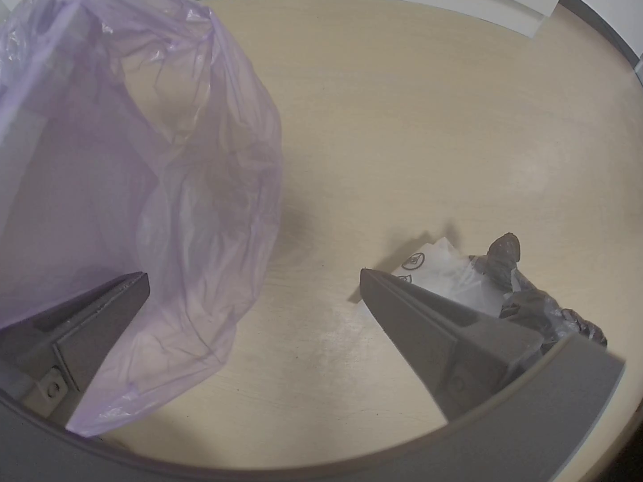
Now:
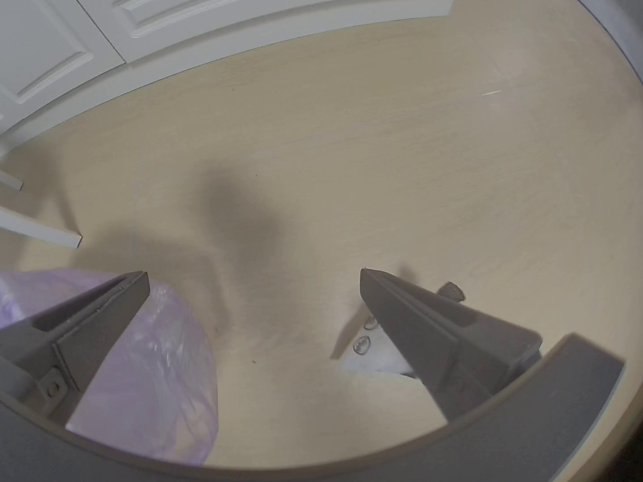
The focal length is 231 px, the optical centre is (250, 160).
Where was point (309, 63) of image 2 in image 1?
[398, 21]
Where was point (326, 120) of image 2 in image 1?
[403, 68]
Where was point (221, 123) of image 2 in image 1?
[299, 39]
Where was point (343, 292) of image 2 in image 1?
[384, 226]
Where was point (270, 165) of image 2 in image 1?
[339, 85]
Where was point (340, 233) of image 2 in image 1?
[396, 167]
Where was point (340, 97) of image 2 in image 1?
[421, 56]
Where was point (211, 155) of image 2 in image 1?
[281, 62]
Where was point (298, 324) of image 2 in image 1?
[325, 245]
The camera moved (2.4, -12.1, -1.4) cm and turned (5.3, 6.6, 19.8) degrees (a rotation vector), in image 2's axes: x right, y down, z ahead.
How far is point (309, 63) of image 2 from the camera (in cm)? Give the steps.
Same point in image 1: (398, 21)
Lens distortion: too large to triangulate
Depth ≈ 43.7 cm
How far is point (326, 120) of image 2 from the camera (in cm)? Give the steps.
Same point in image 1: (403, 68)
Lens distortion: too large to triangulate
Depth ≈ 37.1 cm
